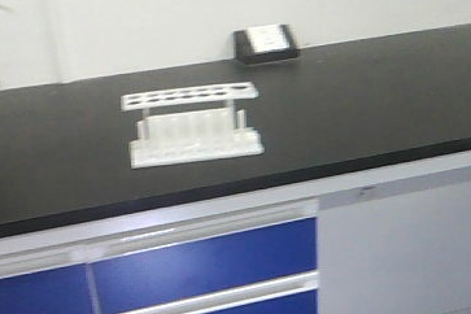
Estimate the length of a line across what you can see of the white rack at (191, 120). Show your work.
Physical size ≈ 12.5 cm
Edges: (188, 87), (196, 160)
Apparent size = sqrt((196 - 188)^2 + (160 - 87)^2) = 73 px
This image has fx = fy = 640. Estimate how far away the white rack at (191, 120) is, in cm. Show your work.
Distance = focal length * physical size / apparent size = 640 * 12.5 / 73 = 109.6 cm
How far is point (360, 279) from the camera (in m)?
1.621
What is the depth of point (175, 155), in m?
1.050
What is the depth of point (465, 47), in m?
1.543
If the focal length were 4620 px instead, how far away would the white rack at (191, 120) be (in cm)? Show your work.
Distance = focal length * physical size / apparent size = 4620 * 12.5 / 73 = 791.1 cm
